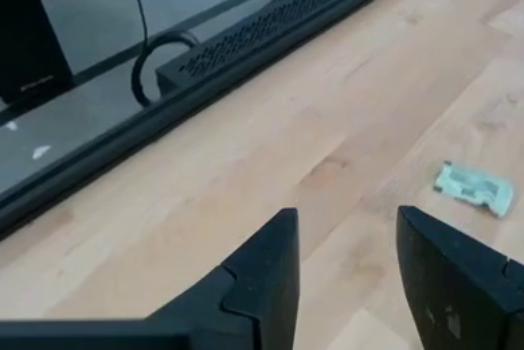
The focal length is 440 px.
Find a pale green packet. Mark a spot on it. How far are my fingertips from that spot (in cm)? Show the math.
Where the fingertips would meet: pixel (345, 221), depth ≈ 11.0 cm
Pale green packet: pixel (466, 185), depth ≈ 35.4 cm
Forward = object depth − fingertip depth = 35.4 − 11.0 = 24.4 cm
Right of the fingertips ≈ 12.2 cm
Down from the fingertips ≈ 1.4 cm
Distance = √(forward² + right² + down²) = √(24.4² + 12.2² + 1.4²) = 27.3 cm
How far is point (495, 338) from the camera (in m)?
0.062
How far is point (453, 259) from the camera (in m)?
0.075
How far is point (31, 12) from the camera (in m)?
1.467
